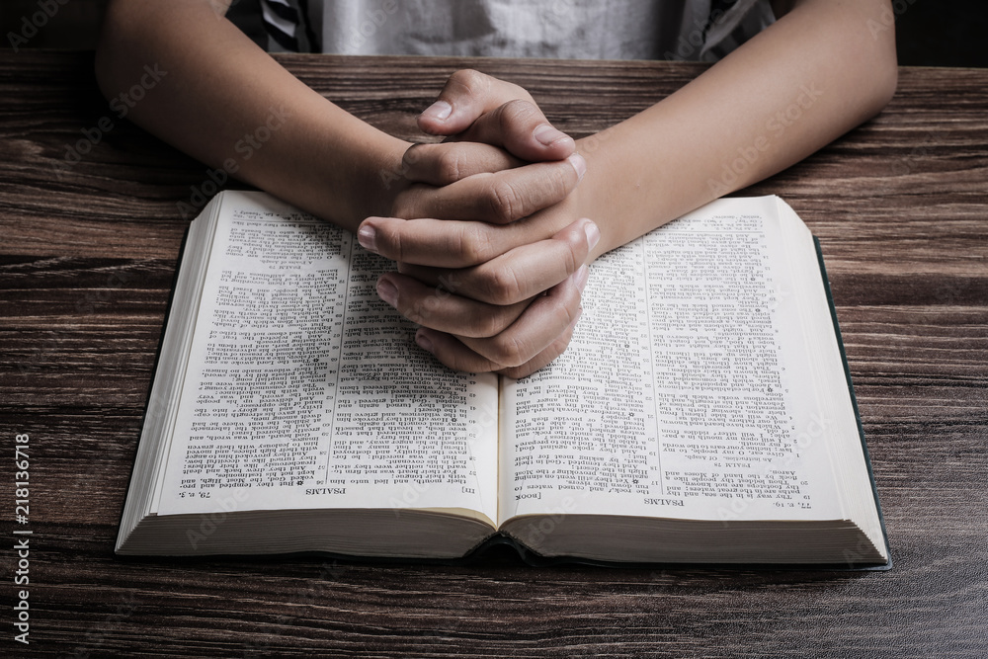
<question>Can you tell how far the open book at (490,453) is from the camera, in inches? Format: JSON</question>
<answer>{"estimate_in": 13.6}</answer>
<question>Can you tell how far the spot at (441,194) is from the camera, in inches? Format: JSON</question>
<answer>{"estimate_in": 14.7}</answer>
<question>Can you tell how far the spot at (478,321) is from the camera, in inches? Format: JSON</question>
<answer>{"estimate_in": 14.0}</answer>
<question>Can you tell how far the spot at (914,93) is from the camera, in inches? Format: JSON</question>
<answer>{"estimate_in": 19.6}</answer>
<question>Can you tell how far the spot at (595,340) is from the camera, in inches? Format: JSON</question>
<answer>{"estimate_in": 14.8}</answer>
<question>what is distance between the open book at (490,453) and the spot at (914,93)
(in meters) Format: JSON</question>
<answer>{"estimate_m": 0.322}</answer>
